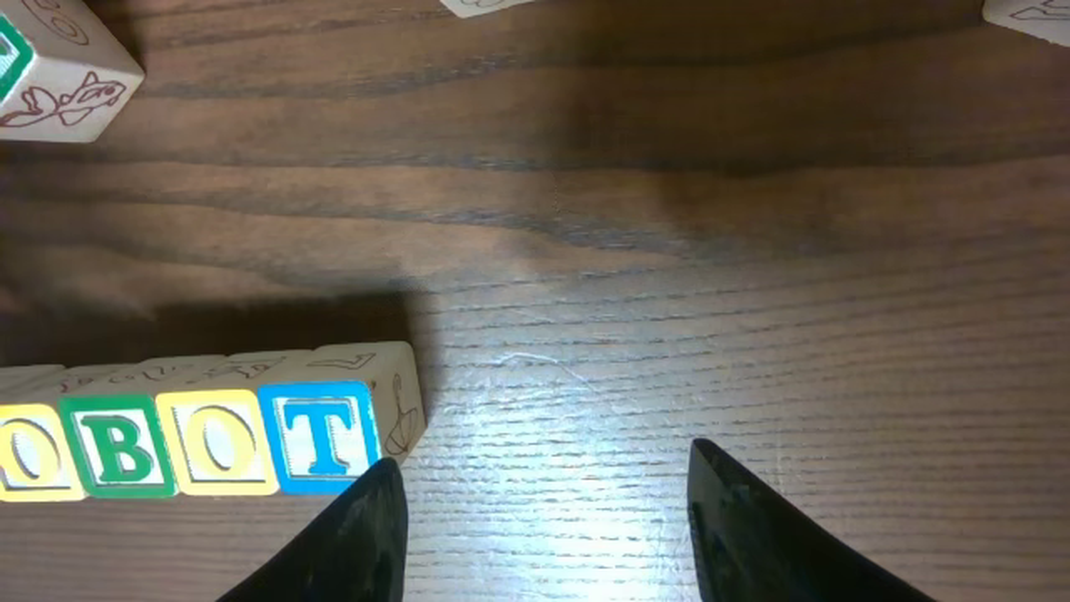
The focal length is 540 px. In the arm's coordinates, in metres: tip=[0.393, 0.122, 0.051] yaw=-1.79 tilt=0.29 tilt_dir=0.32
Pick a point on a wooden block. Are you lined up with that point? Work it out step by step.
Wooden block: pixel (343, 410)
Going straight down, the gripper lands at: (562, 385)
Error right in the image ≈ -0.049 m
Error up in the image ≈ 0.001 m
Image right, in the arm's axes = (cos(yaw), sin(yaw)) = (cos(-1.79), sin(-1.79)) = (-0.217, -0.976)
Image up, in the arm's axes = (-sin(yaw), cos(yaw)) = (0.976, -0.217)
Move = error right · image right + error up · image up = -0.049 · (-0.217, -0.976) + 0.001 · (0.976, -0.217) = (0.012, 0.048) m
New position = tip + move = (0.393, 0.122) + (0.012, 0.048) = (0.405, 0.170) m
Length of the move = √(0.012² + 0.048²) = 0.049 m
Lined up (within 0.02 m)? 0.049 ≥ 0.02, so no
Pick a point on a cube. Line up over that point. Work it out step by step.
Cube: pixel (72, 76)
Going straight down, the gripper lands at: (562, 385)
Error right in the image ≈ -0.119 m
Error up in the image ≈ 0.081 m
Image right, in the arm's axes = (cos(yaw), sin(yaw)) = (cos(-1.79), sin(-1.79)) = (-0.217, -0.976)
Image up, in the arm's axes = (-sin(yaw), cos(yaw)) = (0.976, -0.217)
Move = error right · image right + error up · image up = -0.119 · (-0.217, -0.976) + 0.081 · (0.976, -0.217) = (0.105, 0.099) m
New position = tip + move = (0.393, 0.122) + (0.105, 0.099) = (0.498, 0.221) m
Length of the move = √(0.105² + 0.099²) = 0.144 m
Lined up before the move (within 0.02 m)? 0.144 ≥ 0.02, so no
